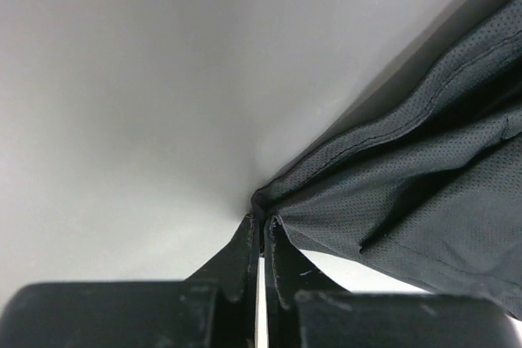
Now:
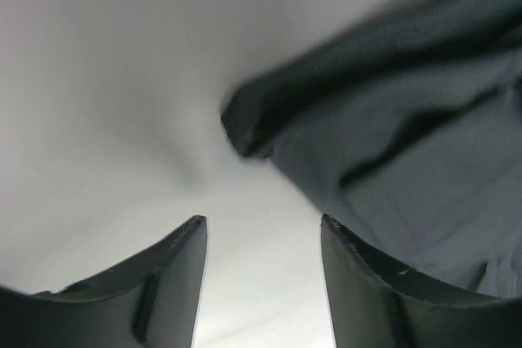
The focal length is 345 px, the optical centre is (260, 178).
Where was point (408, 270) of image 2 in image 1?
on the gripper
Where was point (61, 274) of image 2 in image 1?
hidden
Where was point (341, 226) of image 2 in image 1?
on the gripper
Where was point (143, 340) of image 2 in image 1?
on the gripper
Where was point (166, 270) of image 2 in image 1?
on the gripper
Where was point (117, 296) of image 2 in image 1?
on the gripper
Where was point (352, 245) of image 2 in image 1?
on the gripper
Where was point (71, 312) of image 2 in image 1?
on the gripper
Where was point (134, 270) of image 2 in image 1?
on the gripper
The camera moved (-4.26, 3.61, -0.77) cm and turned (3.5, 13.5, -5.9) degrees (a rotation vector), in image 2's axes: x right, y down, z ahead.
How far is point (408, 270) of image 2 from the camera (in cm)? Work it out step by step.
Match in image 1: it moves with the camera, so can't triangulate
Depth ≈ 8.7 cm
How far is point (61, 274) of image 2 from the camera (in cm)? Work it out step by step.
Match in image 1: hidden, so can't triangulate
Depth ≈ 18.9 cm
